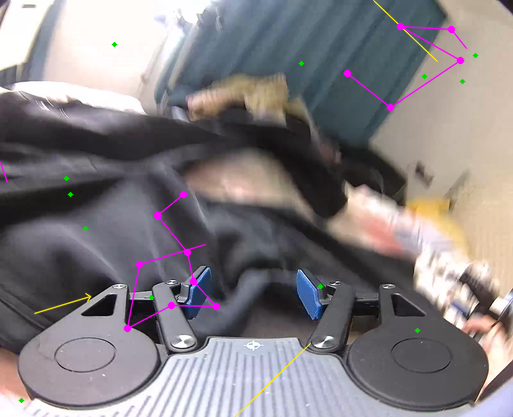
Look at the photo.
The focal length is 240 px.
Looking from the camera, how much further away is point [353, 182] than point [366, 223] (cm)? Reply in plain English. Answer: 61.2 centimeters.
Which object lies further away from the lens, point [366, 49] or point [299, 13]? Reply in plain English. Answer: Looks like point [366, 49].
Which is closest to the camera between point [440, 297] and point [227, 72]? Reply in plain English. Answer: Point [440, 297] is nearer.
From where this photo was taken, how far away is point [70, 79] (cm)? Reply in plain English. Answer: Point [70, 79] sits about 109.4 centimeters away.
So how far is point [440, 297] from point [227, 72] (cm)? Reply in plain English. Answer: About 155.9 centimeters, straight-line.
